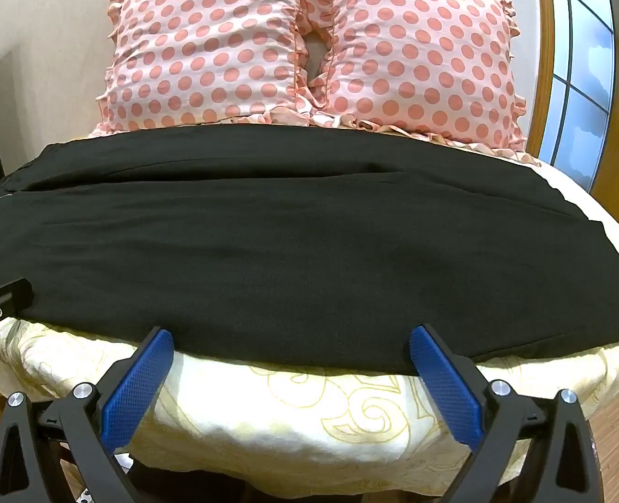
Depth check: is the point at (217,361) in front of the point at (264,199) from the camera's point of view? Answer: Yep
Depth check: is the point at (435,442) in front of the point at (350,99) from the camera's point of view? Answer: Yep
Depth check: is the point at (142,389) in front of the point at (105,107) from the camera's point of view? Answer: Yep
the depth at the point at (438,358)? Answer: 8.6 cm
